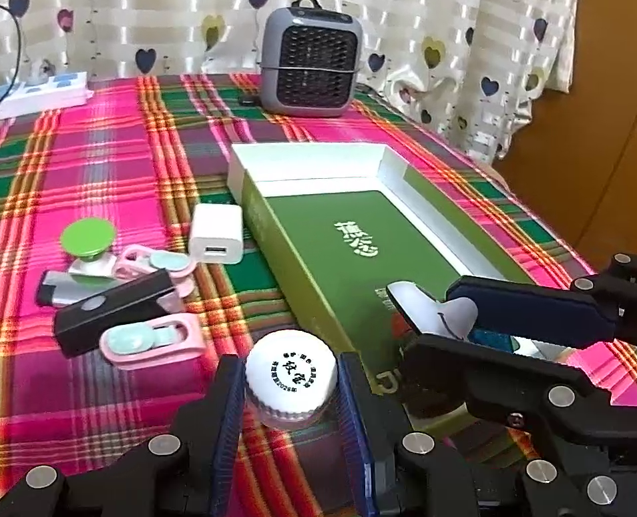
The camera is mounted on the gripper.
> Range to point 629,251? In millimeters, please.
795
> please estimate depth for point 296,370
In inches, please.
4.5
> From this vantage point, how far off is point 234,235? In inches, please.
9.7
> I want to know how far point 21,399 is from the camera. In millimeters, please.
150
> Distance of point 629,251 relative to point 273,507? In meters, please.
1.021
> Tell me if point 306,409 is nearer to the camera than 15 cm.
Yes.
